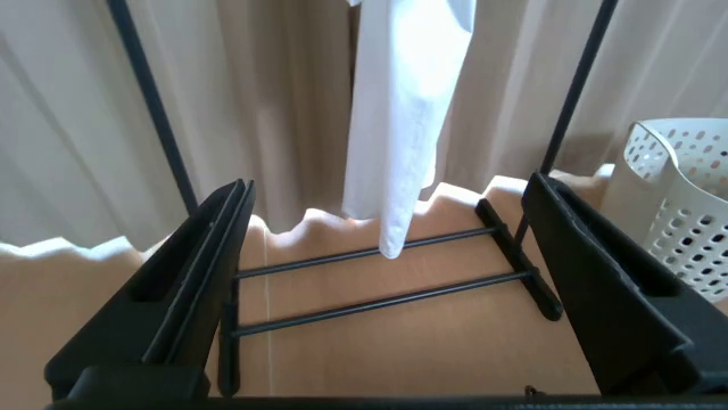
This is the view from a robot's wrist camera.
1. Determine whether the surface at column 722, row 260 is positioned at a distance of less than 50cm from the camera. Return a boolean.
False
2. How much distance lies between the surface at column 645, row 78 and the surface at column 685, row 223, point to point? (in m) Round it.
It's about 0.50m.
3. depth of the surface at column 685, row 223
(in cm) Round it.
77cm from the camera.
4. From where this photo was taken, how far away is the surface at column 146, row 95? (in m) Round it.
Maybe 0.56m.
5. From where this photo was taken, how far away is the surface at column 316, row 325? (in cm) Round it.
Close to 90cm.
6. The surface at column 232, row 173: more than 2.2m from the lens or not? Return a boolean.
False
